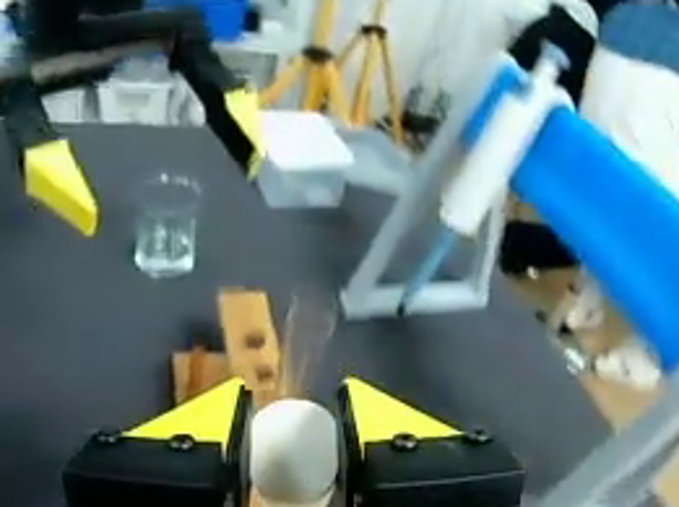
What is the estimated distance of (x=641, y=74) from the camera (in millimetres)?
1099

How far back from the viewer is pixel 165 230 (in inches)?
18.98

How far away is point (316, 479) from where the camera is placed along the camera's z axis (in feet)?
0.313

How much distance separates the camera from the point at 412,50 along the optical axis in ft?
8.599

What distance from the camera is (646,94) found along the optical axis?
1089 mm

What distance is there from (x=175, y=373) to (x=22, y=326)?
0.148 metres

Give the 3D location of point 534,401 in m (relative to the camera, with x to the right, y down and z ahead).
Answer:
(0.188, 0.146, 0.495)

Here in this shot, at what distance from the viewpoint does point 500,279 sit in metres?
0.638

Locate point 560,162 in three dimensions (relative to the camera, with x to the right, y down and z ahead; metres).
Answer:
(0.150, -0.058, 0.347)

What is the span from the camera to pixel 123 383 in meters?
0.415

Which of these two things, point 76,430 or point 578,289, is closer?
point 76,430

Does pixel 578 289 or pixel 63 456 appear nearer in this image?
pixel 63 456

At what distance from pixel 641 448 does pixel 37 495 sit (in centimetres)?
37.9

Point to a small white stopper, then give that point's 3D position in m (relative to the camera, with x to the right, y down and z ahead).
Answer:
[295, 456], at (-0.008, 0.037, 0.096)

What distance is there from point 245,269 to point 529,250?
160.9cm

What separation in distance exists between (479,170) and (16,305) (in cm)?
41.2

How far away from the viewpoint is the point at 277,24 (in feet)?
6.392
